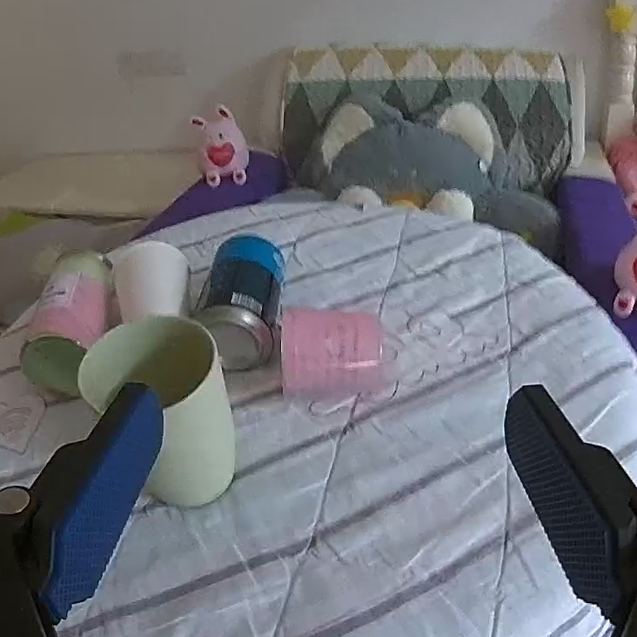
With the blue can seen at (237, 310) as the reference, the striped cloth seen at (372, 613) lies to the right in the picture.
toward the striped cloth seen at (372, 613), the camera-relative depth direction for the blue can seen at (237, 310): closer
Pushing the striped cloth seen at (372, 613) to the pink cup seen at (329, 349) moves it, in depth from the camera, farther
